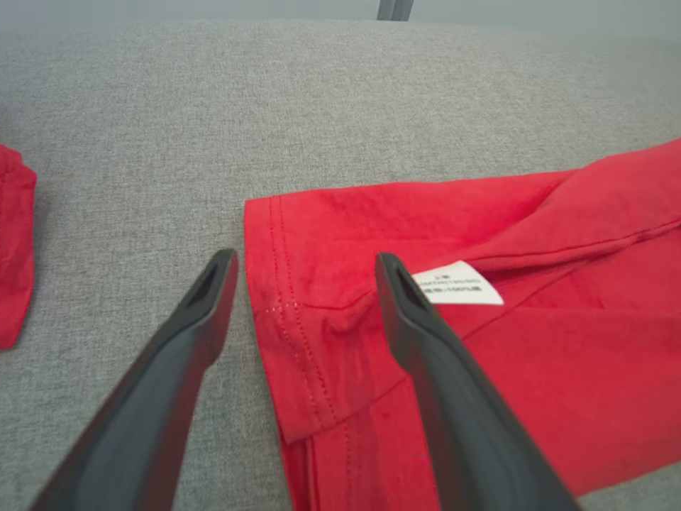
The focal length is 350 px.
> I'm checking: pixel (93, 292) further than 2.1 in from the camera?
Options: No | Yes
Yes
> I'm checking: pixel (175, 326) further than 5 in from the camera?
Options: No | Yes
No
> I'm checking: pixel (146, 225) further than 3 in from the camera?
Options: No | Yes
Yes
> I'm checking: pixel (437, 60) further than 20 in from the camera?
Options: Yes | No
No
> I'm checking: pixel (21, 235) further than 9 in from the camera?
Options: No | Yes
No
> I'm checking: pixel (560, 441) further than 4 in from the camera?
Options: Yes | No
Yes
